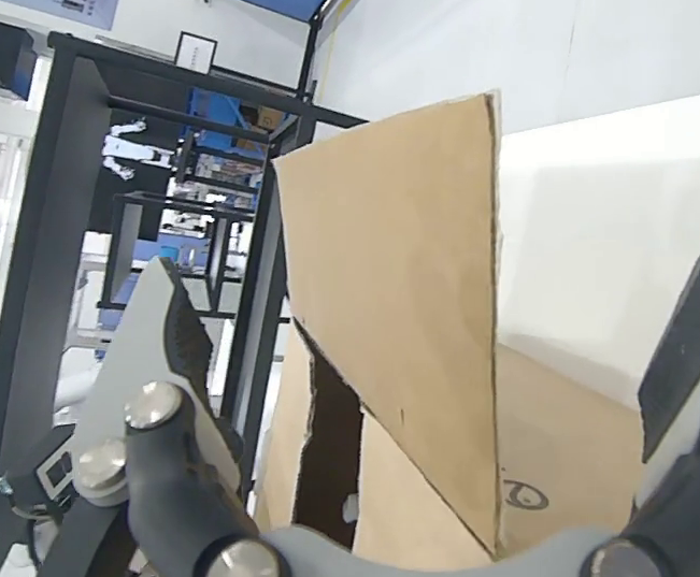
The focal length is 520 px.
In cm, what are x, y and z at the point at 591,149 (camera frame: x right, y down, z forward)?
(16.9, -9.2, 33.7)

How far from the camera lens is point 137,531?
0.080 m

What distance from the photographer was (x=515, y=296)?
42.1cm

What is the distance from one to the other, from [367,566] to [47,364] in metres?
0.972

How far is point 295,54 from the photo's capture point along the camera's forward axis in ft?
11.732

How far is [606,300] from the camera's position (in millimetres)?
314

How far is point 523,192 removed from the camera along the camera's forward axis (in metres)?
0.422

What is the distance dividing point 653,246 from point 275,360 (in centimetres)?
69.2

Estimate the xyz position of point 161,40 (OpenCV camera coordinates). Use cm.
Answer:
(-119.5, -152.5, 333.0)

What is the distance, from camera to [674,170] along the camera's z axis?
0.869ft

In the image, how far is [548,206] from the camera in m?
0.383

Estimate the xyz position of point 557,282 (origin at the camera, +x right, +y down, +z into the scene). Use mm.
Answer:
(149, 2, 365)

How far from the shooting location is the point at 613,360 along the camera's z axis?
304 millimetres

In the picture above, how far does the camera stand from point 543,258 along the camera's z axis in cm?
38.4
